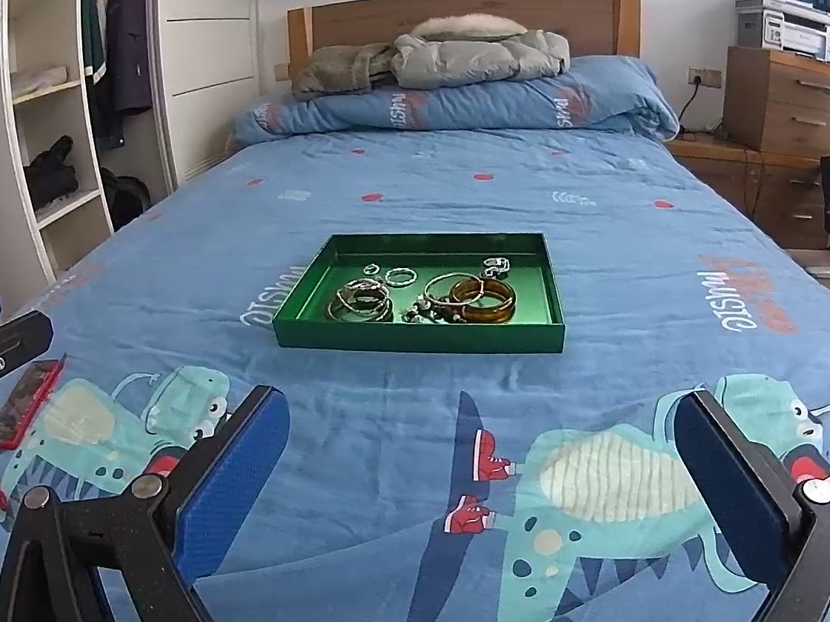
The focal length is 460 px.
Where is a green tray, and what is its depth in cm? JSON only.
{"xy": [536, 328], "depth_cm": 43.0}
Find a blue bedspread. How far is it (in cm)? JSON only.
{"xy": [618, 612], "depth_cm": 20.7}
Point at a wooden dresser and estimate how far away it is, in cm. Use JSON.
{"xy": [774, 191], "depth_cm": 160.9}
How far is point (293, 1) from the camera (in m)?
1.775
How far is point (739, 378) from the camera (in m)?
0.379
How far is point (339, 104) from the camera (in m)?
1.455
